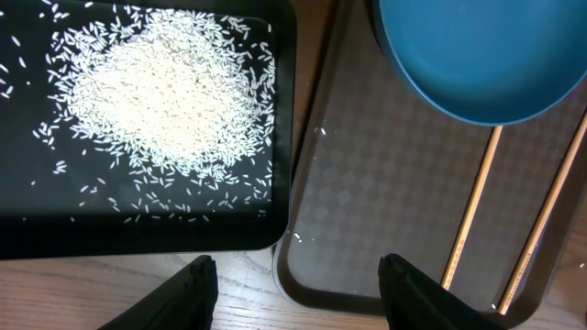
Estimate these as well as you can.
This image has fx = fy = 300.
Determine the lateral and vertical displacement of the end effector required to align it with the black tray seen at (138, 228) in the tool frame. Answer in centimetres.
left by 12.6cm / down by 7.8cm

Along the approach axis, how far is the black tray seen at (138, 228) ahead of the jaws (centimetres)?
12.0cm

